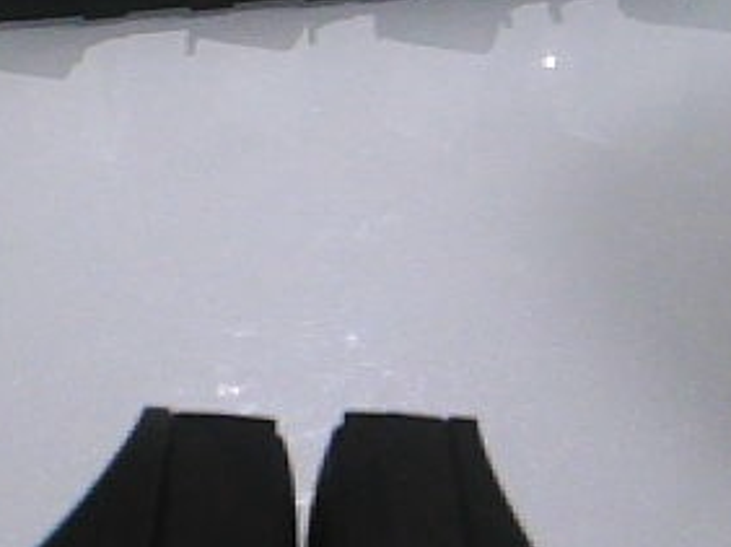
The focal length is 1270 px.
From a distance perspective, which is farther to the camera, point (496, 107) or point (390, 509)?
point (496, 107)

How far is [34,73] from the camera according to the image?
631 millimetres

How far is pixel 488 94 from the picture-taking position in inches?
23.27

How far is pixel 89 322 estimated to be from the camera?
0.508 metres

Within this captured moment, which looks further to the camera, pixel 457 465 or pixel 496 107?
pixel 496 107

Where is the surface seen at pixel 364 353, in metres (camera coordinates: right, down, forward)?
(-0.001, 0.031, 0.486)

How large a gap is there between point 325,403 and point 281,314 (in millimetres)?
49

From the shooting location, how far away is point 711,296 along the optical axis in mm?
495

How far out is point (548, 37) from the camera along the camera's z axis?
61.9cm

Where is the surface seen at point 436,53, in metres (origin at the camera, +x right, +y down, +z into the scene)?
(0.035, -0.107, 0.617)

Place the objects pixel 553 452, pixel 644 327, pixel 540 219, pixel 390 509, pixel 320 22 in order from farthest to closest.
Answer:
1. pixel 320 22
2. pixel 540 219
3. pixel 644 327
4. pixel 553 452
5. pixel 390 509

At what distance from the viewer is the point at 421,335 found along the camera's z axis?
0.490 metres

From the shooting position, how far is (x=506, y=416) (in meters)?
0.461

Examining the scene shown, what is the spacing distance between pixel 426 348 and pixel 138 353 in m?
0.112

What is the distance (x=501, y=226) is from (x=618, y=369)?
86mm

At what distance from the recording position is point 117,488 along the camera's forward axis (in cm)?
10.0

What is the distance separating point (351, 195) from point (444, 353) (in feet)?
0.325

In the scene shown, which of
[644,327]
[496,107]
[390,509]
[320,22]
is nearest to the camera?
[390,509]

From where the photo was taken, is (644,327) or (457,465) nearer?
(457,465)

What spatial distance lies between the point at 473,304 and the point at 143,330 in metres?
0.130

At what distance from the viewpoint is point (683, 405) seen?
0.460 metres

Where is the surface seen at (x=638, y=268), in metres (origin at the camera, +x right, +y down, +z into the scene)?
(0.107, -0.002, 0.507)

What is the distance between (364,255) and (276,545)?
0.428 metres
